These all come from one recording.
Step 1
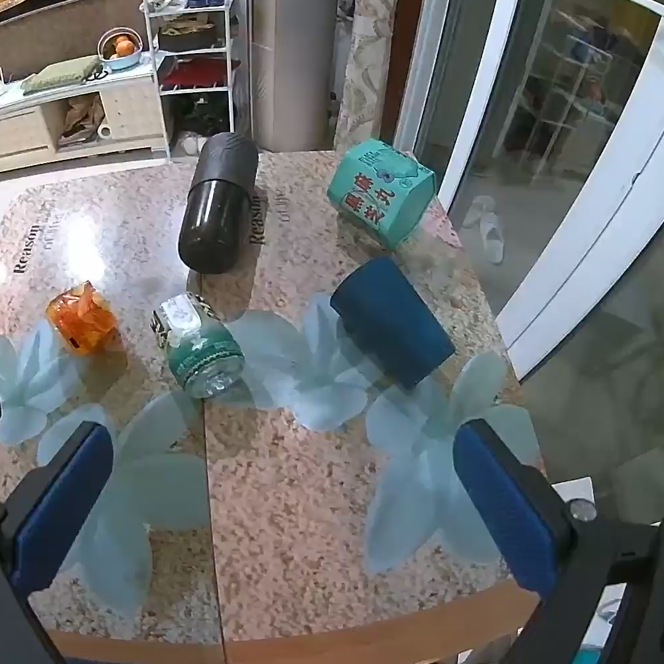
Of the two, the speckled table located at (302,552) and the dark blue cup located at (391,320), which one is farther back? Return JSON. {"value": "dark blue cup"}
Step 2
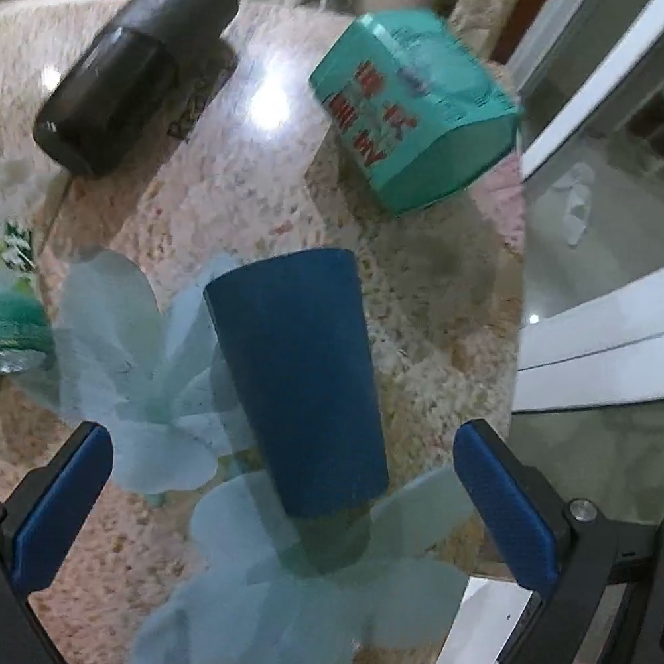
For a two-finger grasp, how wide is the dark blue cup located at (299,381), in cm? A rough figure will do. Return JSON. {"value_cm": 6}
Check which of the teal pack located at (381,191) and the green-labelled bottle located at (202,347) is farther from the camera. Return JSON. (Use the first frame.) {"value": "teal pack"}
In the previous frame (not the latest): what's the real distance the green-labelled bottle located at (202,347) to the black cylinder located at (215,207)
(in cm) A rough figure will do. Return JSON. {"value_cm": 16}
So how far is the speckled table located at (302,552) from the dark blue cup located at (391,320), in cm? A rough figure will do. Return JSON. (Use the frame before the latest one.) {"value_cm": 22}
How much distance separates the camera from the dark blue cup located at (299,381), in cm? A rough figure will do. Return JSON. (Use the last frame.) {"value_cm": 17}
